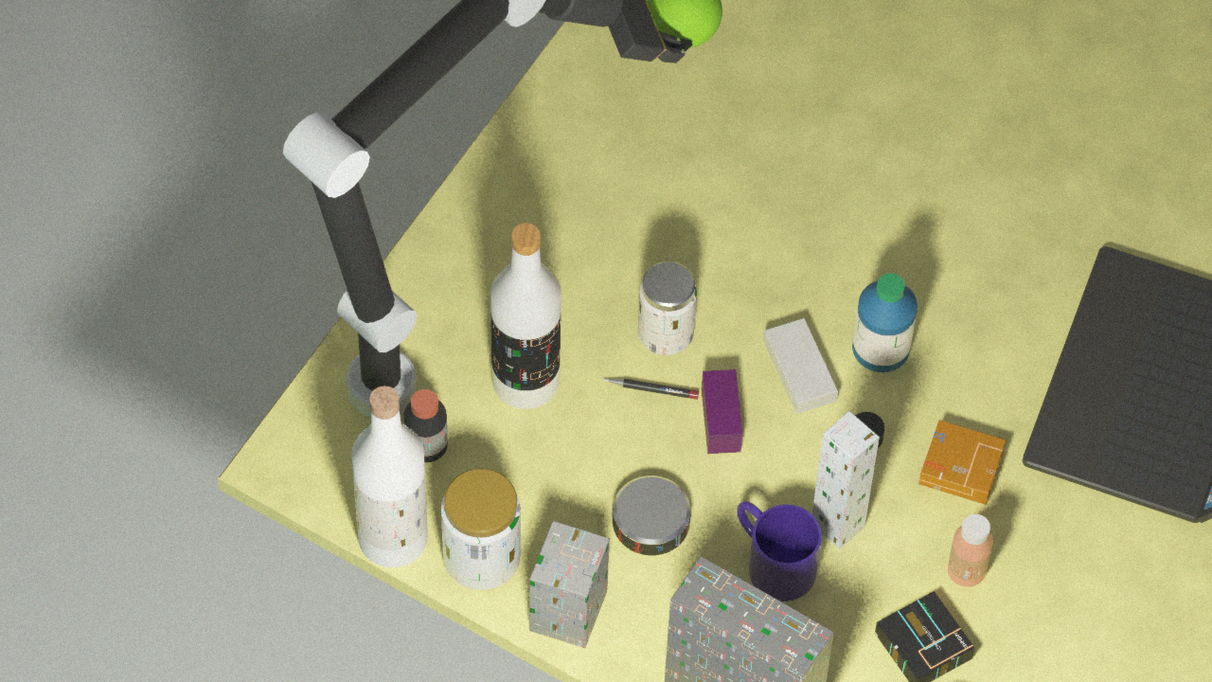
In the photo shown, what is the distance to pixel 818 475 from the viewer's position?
4.087 m

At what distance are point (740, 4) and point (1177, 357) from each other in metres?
0.687

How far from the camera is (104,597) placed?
488.0 centimetres

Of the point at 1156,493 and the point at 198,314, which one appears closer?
the point at 1156,493

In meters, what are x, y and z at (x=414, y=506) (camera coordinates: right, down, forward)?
(-0.203, 0.175, 4.050)

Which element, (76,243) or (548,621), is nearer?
(548,621)

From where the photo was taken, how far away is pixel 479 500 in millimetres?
4040

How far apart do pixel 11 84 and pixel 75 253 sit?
295 millimetres

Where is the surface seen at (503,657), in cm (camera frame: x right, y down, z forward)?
(-13.0, 40.2, 484.7)

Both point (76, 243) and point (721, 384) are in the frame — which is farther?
point (76, 243)

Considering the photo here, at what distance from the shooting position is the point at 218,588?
489.0cm

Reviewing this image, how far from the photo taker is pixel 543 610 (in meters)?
4.056

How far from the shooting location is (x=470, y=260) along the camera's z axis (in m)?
4.350

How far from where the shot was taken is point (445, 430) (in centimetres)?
418.3

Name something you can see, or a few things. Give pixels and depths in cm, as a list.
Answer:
- block (721, 411): 420.7 cm
- box (924, 639): 408.2 cm

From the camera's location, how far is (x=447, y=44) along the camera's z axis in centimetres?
389.4

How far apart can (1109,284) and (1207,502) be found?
0.983ft

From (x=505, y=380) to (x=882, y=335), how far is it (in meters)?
0.419
